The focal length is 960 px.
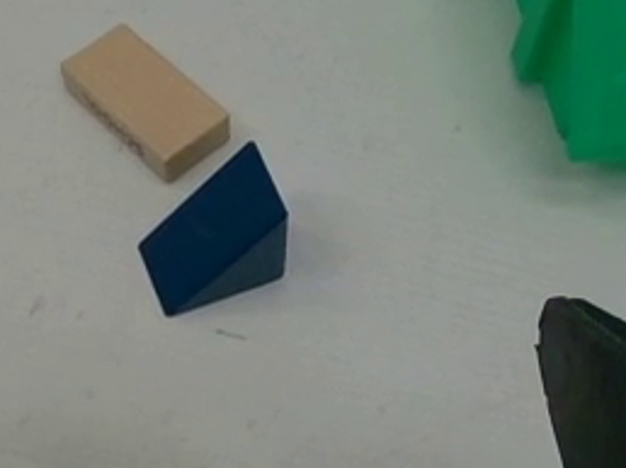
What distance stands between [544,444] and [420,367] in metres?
0.042

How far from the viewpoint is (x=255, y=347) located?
0.295 meters

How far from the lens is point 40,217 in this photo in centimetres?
31.3

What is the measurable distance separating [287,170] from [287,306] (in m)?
0.052

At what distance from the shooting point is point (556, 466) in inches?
11.14

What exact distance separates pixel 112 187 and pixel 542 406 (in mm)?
155

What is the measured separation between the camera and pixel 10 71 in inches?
13.50

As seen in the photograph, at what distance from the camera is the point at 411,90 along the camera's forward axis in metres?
0.350

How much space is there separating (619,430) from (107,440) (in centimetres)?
18.9

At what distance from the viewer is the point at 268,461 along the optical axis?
0.911 feet

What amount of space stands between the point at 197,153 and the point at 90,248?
0.048 metres

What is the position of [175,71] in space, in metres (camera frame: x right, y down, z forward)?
(-0.048, -0.057, 0.331)

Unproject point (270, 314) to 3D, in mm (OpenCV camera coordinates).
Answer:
(-14, 25, 302)

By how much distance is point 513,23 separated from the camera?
0.370 meters

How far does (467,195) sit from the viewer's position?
32.9cm

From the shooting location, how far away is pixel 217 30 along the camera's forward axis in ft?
1.177

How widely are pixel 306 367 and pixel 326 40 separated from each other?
0.434 feet

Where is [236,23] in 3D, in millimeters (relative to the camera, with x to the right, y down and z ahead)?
(-30, -81, 361)
